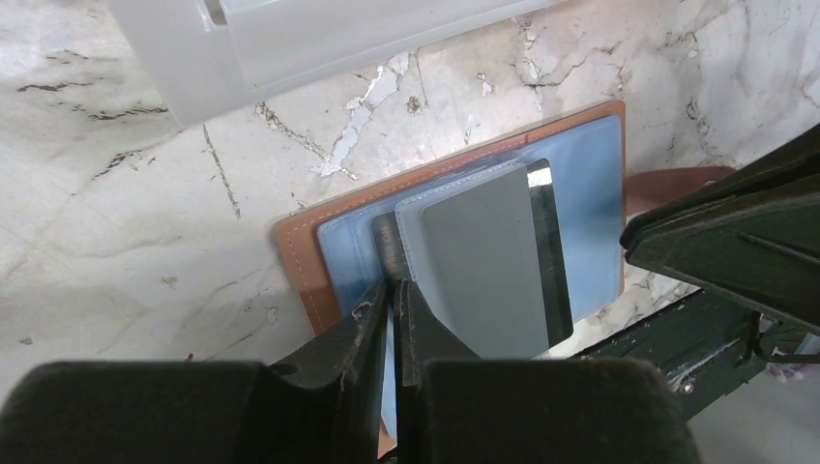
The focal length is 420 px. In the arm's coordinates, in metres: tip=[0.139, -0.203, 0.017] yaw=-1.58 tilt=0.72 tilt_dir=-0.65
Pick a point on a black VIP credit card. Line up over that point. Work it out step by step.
Black VIP credit card: at (385, 226)
Spot straight below the gripper: (382, 280)
Offset right in the image ≈ 0.000 m
Offset up in the image ≈ 0.022 m
Image right, in the arm's axes = (cos(yaw), sin(yaw)) = (cos(-1.58), sin(-1.58)) = (-0.009, -1.000)
Image up, in the arm's axes = (-sin(yaw), cos(yaw)) = (1.000, -0.009)
Move = offset right × image right + offset up × image up = 0.000 × (-0.009, -1.000) + 0.022 × (1.000, -0.009) = (0.022, 0.000) m
Target = tip + move = (0.139, -0.203) + (0.022, 0.000) = (0.161, -0.203) m
Distance to move = √(0.022² + 0.000²) = 0.022 m
Lined up to begin with (within 0.02 m)? 0.022 ≥ 0.02, so no
